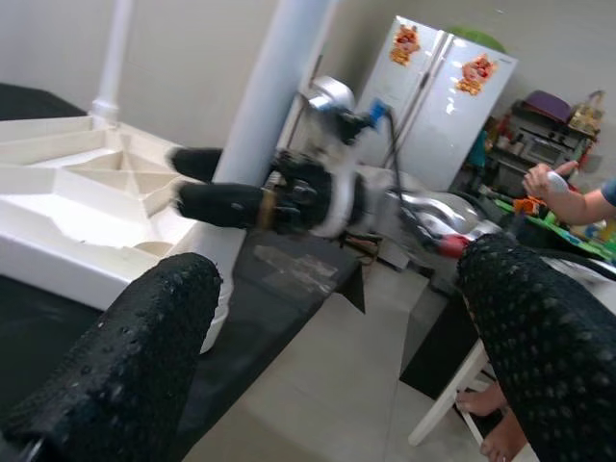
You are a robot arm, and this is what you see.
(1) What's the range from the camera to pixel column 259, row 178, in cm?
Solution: 29.7 cm
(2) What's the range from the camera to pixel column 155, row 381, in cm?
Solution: 6.6 cm
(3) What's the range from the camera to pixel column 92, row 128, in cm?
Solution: 67.6 cm
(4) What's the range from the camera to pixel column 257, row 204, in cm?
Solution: 28.4 cm
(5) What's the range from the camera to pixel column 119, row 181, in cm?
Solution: 52.2 cm
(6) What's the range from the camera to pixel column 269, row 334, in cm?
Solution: 41.4 cm
